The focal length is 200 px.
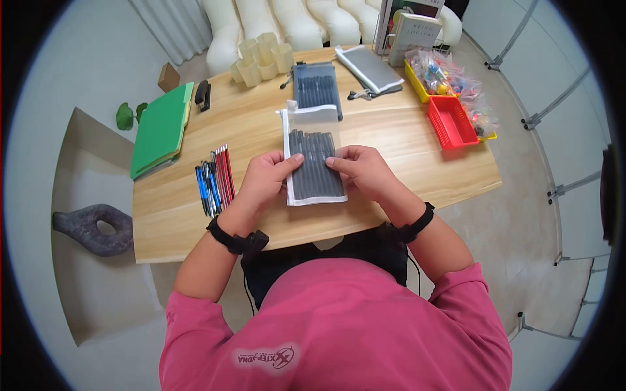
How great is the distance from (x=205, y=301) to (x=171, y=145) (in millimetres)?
437

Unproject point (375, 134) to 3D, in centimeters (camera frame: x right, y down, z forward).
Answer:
(16.1, -15.0, 46.8)

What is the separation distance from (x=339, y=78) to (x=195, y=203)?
53.0 cm

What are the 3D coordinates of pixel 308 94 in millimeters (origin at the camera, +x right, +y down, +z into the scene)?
(-6, -265, 484)

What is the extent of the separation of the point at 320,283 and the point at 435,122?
495 millimetres

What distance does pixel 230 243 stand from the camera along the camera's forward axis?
328 millimetres

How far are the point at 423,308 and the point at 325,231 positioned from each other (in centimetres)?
25.3

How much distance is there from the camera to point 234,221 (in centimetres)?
32.4

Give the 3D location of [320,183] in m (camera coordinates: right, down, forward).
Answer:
(0.019, -0.023, 0.390)

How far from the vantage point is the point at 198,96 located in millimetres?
491

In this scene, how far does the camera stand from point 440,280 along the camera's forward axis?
306mm

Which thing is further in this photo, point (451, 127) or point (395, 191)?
point (451, 127)

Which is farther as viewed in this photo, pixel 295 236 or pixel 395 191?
pixel 295 236

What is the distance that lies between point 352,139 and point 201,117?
0.451 m

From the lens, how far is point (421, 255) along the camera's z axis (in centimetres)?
32.9

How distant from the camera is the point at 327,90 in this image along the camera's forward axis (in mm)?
484

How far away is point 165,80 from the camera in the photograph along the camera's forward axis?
122.4 centimetres

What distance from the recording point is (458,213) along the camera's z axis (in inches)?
44.02

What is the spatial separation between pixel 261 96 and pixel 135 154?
0.491 metres

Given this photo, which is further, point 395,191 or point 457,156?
point 457,156

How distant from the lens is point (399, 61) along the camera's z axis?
0.478 meters
